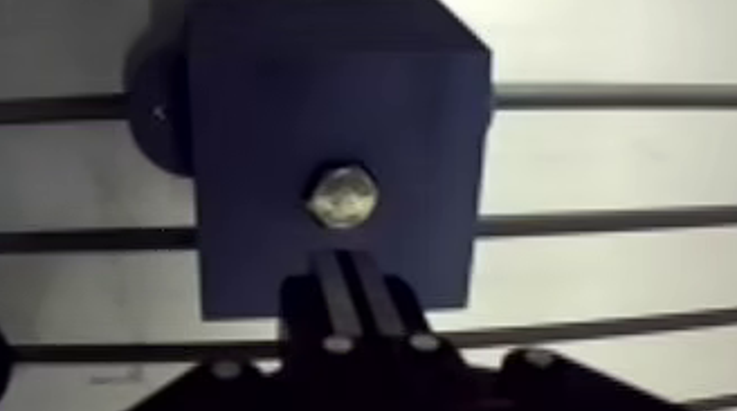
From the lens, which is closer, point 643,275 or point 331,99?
point 331,99

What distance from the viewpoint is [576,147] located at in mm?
305

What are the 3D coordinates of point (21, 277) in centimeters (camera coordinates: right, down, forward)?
(-12.5, 2.7, 29.4)

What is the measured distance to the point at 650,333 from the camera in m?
0.35

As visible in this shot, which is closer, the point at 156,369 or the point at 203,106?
the point at 203,106

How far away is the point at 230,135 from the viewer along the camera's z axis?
0.21 metres

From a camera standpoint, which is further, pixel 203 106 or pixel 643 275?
pixel 643 275

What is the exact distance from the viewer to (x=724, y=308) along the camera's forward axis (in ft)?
1.18

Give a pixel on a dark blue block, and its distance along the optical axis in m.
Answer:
(338,97), 0.209 m

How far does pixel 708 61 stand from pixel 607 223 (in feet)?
0.24

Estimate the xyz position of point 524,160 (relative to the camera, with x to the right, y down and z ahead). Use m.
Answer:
(0.056, -0.016, 0.305)

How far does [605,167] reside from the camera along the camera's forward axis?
311 millimetres

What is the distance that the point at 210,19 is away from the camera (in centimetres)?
23.1

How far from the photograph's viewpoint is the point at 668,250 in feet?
1.10

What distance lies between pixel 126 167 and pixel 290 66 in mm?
102

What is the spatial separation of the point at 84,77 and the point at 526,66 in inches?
5.79

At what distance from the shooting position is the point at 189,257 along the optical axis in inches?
11.87

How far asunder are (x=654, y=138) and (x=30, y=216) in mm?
228
